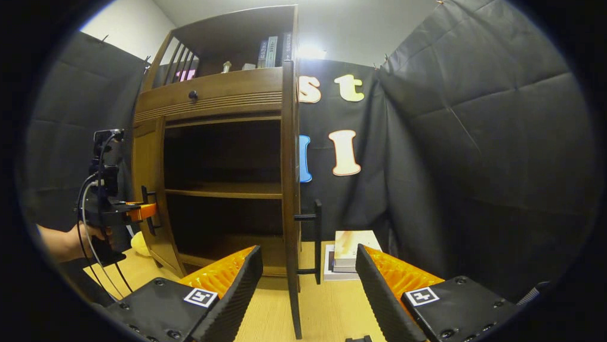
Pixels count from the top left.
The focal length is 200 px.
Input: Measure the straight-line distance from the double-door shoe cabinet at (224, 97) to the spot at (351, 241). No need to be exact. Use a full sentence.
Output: The direct distance between the double-door shoe cabinet at (224, 97) and the spot at (351, 241) works out to 727 millimeters.
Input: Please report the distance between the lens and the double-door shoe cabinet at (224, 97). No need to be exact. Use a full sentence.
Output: Judging by eye, the double-door shoe cabinet at (224, 97) is 464 millimeters from the camera.
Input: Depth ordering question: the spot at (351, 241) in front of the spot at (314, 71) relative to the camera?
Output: yes
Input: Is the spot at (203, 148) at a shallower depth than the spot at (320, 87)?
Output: yes
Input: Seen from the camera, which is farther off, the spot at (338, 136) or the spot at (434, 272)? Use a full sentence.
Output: Between the spot at (338, 136) and the spot at (434, 272), the greater distance from the camera belongs to the spot at (338, 136).
